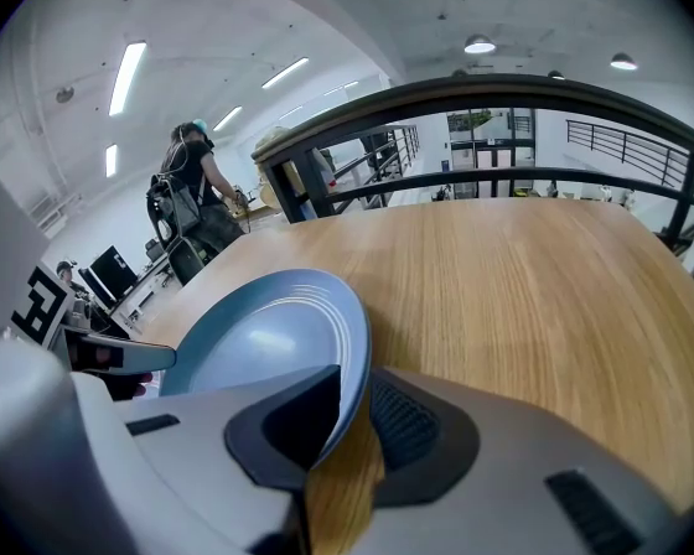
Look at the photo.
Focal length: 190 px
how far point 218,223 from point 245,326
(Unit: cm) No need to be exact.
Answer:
I get 101 cm.
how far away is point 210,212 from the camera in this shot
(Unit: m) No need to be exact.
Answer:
The camera is 0.89 m from point 210,212.
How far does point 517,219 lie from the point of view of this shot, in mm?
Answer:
Roughly 233 mm from the viewpoint.
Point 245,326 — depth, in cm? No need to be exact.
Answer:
About 21 cm.
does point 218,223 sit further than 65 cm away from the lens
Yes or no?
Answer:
yes
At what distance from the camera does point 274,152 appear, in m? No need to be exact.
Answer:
It's roughly 0.51 m from the lens.
